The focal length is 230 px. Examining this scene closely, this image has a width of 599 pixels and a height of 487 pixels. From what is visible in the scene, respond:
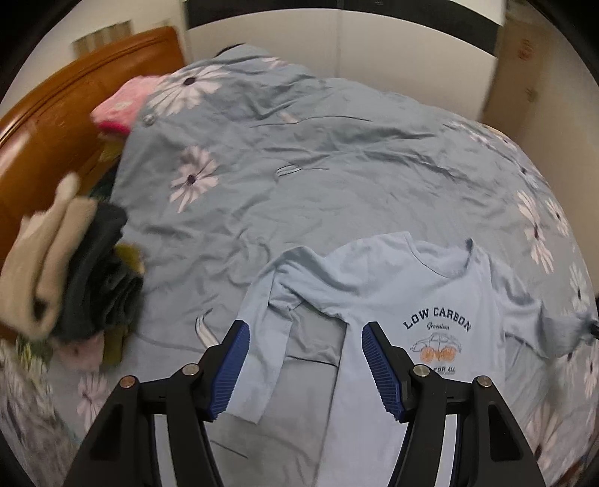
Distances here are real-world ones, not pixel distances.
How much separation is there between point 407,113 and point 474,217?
0.302 meters

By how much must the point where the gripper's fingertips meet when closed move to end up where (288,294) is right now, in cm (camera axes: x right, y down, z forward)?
(-1.9, 1.7, 21.4)

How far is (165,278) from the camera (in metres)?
0.366

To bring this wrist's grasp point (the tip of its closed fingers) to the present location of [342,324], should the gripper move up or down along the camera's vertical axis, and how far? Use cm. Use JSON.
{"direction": "down", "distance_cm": 5.9}

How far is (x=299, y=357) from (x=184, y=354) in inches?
7.28

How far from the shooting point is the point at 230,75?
418 mm

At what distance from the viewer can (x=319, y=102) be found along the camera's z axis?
0.450 m

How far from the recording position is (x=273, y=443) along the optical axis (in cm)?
25.1

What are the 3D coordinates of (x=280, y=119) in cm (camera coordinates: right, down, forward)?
(-4.7, -33.1, 46.3)

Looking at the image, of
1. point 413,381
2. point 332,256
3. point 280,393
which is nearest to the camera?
point 413,381

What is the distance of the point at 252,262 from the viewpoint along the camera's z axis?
0.368 m

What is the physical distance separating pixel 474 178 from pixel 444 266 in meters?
0.287

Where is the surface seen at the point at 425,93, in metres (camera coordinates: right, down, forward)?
(0.697, -0.933, 0.884)

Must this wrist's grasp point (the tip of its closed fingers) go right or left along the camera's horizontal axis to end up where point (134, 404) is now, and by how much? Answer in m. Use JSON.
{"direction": "left", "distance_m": 0.054}

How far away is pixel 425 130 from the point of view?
0.436 meters

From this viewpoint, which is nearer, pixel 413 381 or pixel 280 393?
pixel 413 381

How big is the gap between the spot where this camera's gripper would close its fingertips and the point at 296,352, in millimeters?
204

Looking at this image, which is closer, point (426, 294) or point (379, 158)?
point (426, 294)

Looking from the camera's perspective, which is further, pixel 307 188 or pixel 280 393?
pixel 307 188

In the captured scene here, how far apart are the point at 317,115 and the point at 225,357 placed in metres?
0.528

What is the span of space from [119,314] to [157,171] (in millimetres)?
326

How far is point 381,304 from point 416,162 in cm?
33.9

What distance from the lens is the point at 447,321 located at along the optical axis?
30.6cm

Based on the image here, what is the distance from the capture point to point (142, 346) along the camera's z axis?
310mm

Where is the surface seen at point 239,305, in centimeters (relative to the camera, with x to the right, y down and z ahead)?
(-9.7, 7.1, 34.6)

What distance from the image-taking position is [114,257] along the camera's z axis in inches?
10.64

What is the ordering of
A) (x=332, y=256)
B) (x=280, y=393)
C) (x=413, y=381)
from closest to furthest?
(x=413, y=381)
(x=280, y=393)
(x=332, y=256)
